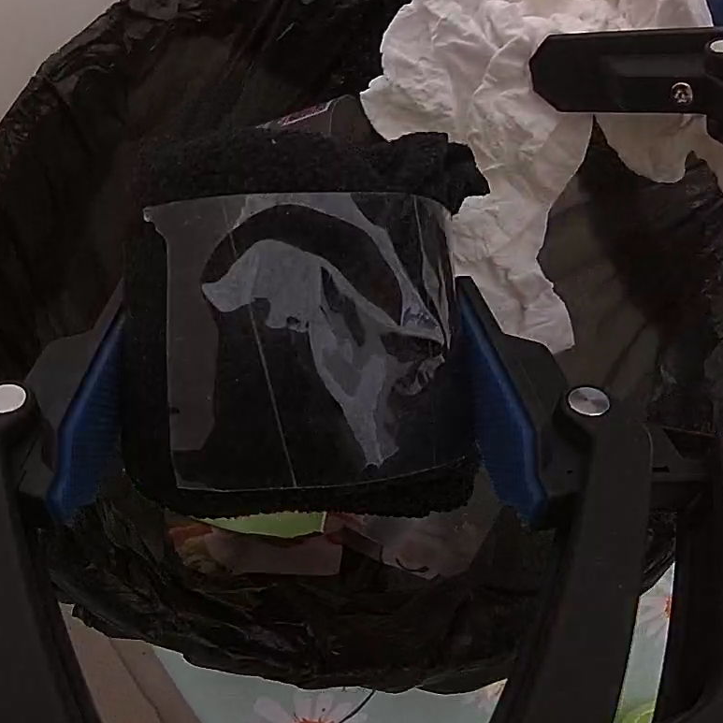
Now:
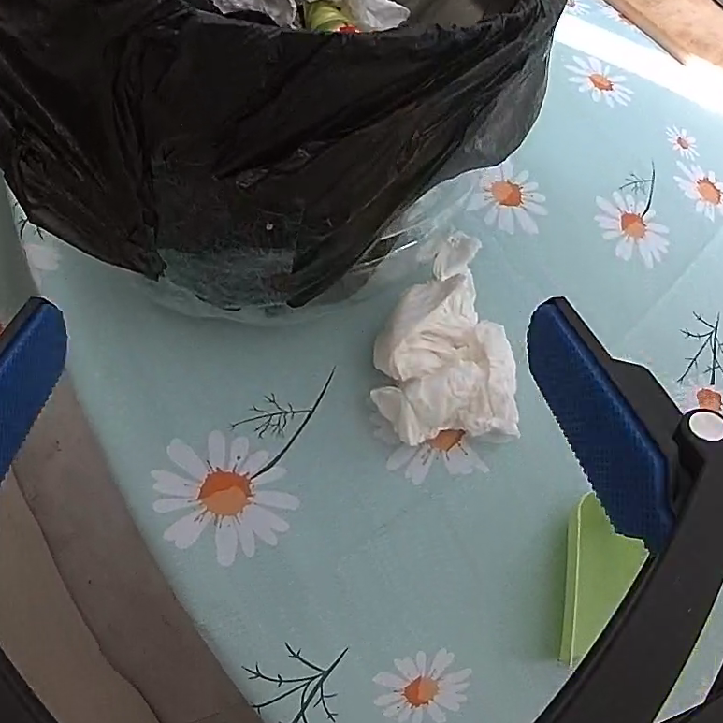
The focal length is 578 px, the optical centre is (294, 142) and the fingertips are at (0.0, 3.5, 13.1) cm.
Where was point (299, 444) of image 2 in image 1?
[379, 695]
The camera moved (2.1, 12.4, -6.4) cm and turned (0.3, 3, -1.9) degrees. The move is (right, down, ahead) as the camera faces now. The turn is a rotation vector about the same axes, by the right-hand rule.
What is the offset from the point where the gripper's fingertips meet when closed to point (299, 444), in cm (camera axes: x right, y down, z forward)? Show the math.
Match in image 1: (379, 695)
Lens distortion: too large to triangulate
Estimated depth ≈ 23.9 cm
Right of the camera ≈ 0.2 cm
Down from the camera ≈ 13.8 cm
Offset = (right, down, depth) - fingertips = (0.2, 13.8, 23.9) - (0.0, 3.5, 13.1) = (0.2, 10.3, 10.8) cm
If I closed now, would that point be between the fingertips? no
